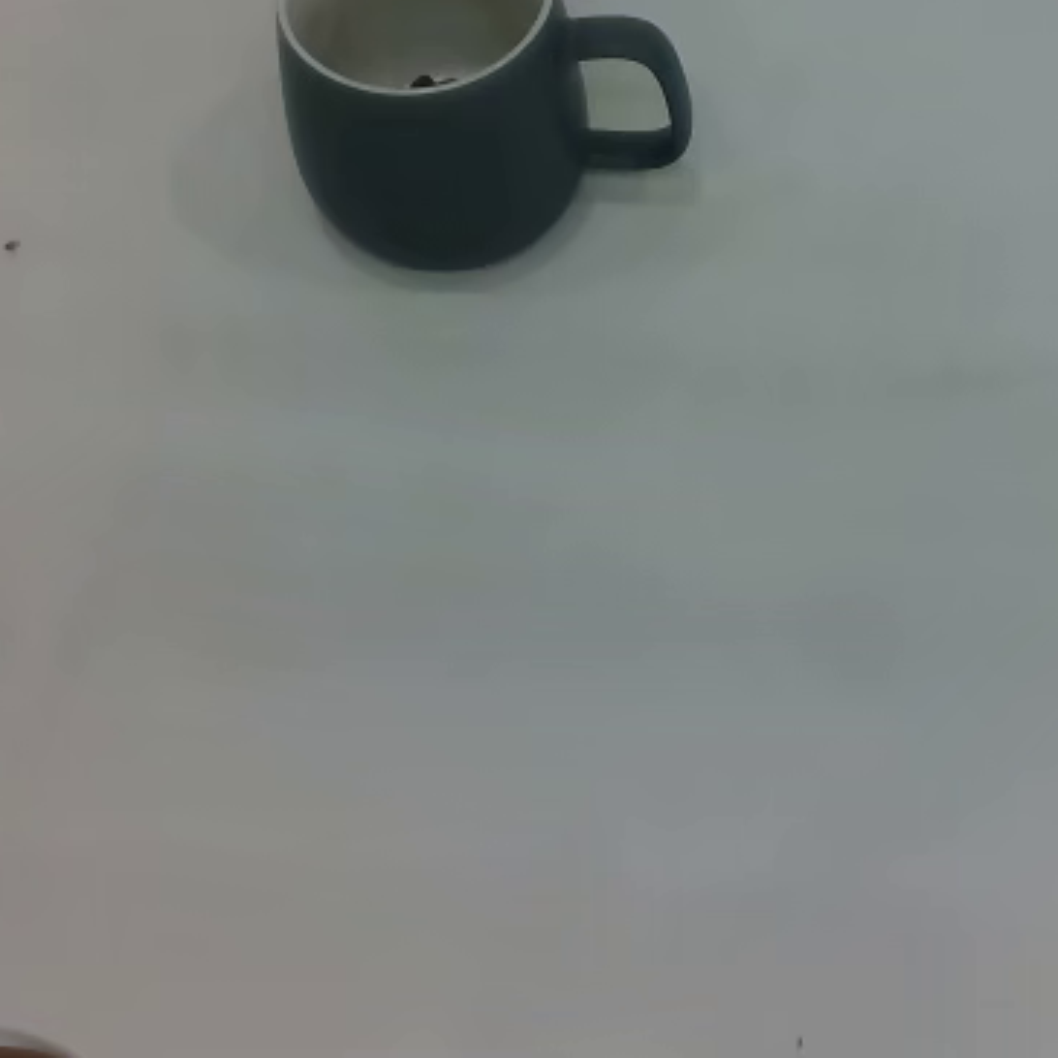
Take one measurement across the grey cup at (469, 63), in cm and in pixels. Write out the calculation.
Physical size ≈ 9.6 cm
Opposite edges: (300, 167), (566, 5)
Size in pixels = √((566 − 300)² + (167 − 5)²) = 311 px
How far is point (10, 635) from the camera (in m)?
0.49
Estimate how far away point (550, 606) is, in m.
0.50
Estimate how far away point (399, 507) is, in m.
0.51
